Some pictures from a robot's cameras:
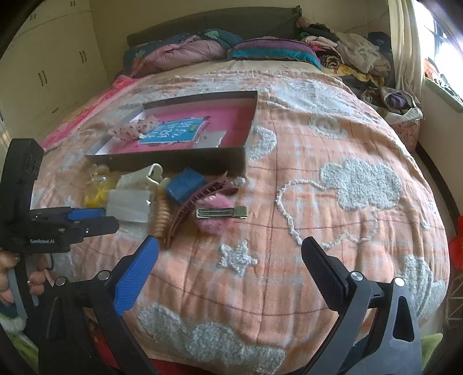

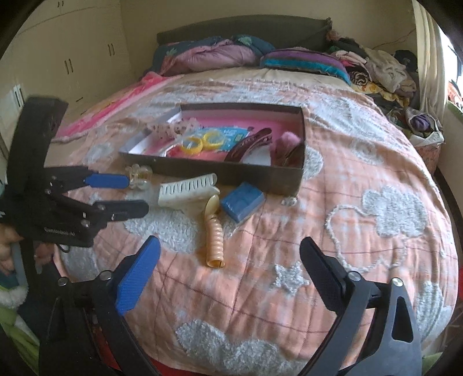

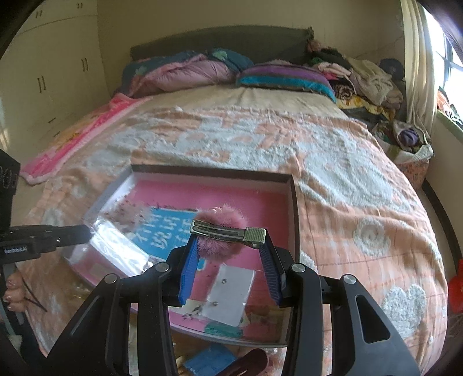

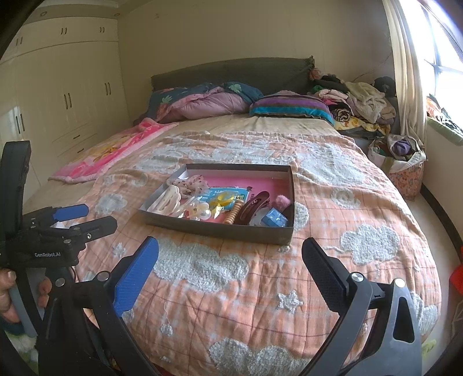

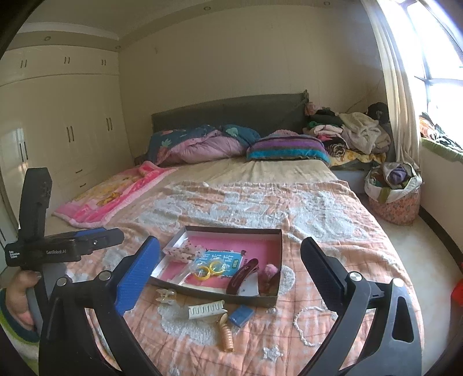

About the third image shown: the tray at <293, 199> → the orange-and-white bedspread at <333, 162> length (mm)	202
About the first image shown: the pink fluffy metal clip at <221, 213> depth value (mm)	159
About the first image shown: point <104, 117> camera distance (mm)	516
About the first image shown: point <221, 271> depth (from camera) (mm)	148
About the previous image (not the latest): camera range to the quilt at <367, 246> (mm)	238
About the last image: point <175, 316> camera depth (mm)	286
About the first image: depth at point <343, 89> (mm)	484
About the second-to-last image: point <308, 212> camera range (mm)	329
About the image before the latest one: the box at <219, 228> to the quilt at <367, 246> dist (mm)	273
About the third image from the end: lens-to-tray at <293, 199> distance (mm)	223
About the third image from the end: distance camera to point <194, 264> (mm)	93
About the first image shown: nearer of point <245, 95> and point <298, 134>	point <298, 134>
